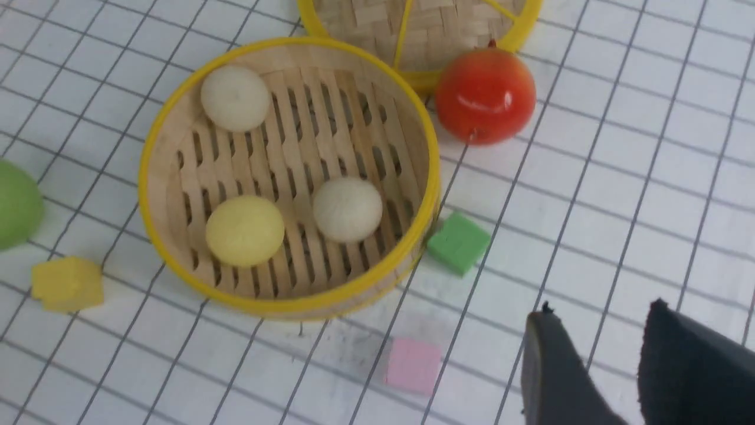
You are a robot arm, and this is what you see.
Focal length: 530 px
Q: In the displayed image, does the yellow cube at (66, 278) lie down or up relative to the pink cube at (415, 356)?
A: up
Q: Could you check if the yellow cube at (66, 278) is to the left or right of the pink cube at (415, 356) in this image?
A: left
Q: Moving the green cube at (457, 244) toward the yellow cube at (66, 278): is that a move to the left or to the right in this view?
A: left
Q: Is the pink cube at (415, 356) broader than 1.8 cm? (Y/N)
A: Y
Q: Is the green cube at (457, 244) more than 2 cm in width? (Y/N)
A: Y
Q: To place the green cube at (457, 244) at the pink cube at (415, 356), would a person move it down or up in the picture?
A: down
